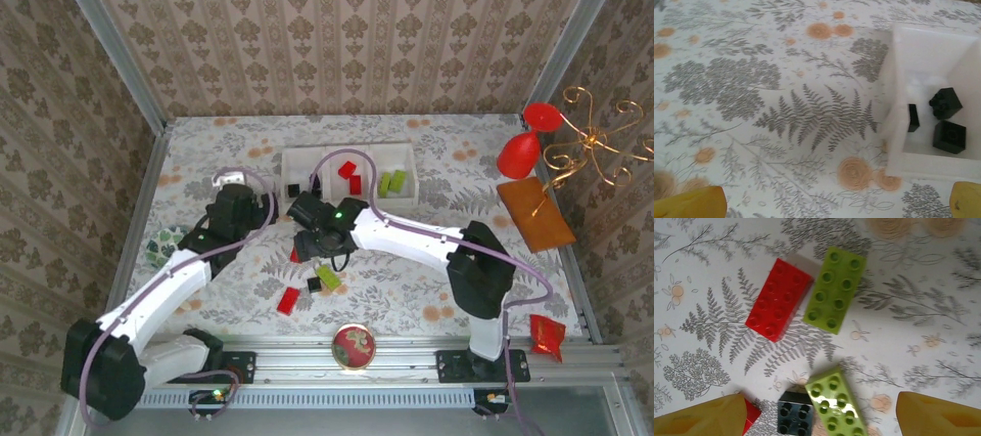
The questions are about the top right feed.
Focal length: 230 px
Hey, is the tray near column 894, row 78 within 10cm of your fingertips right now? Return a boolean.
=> false
